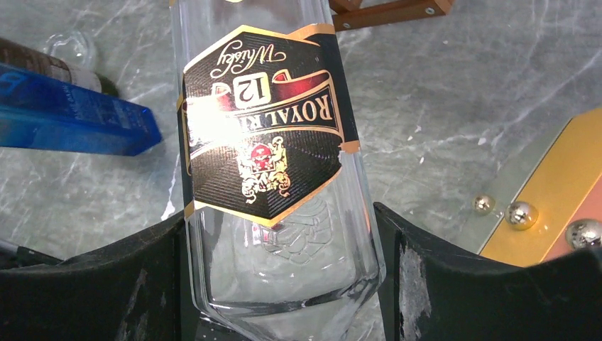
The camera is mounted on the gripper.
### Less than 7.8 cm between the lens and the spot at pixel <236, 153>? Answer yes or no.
no

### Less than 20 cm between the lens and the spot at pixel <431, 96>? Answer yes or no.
no

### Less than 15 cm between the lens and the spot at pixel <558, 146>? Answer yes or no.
no

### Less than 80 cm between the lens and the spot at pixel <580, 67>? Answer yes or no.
yes

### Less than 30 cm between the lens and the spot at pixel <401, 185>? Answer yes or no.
no

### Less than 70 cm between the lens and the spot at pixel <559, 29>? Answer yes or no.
yes

